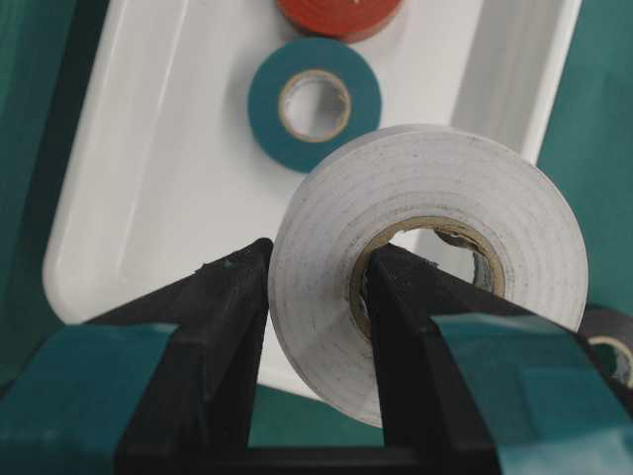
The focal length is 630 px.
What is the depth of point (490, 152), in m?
0.136
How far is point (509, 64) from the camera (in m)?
0.341
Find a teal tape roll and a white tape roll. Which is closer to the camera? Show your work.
Teal tape roll: pixel (309, 59), depth ≈ 33.3 cm
White tape roll: pixel (403, 173), depth ≈ 13.9 cm
Compare the depths: 13.9 < 33.3
Closer: white tape roll
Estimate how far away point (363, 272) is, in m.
0.146
